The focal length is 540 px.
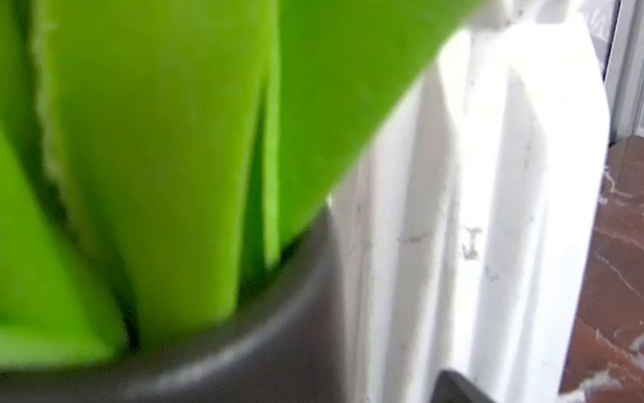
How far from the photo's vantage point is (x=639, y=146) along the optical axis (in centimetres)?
67.9

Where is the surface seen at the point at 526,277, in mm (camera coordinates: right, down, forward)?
(55, 18, 187)

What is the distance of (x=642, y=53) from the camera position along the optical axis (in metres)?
0.715

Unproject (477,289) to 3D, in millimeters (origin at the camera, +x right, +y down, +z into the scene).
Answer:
(42, 22, 187)

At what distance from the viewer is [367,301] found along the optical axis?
20.3cm

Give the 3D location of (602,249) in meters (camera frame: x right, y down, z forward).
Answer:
(0.198, 0.026, 0.501)

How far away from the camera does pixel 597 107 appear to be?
18.2cm

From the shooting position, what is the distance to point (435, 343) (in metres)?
0.198

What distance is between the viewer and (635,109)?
745 millimetres

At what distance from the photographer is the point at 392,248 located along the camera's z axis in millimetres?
189

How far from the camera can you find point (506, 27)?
0.536 feet

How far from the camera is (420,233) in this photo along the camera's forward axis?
0.183 metres

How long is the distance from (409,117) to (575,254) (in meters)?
0.066
